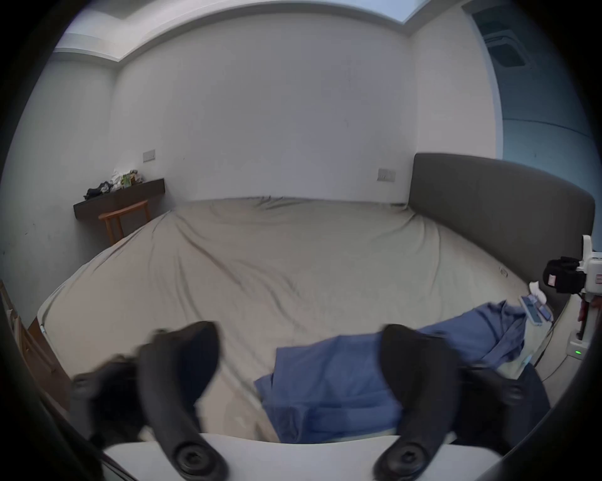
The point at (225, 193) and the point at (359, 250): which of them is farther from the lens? The point at (225, 193).
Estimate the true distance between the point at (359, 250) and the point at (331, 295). Roughly 274 millimeters.
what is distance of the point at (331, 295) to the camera Roughly 413 millimeters.
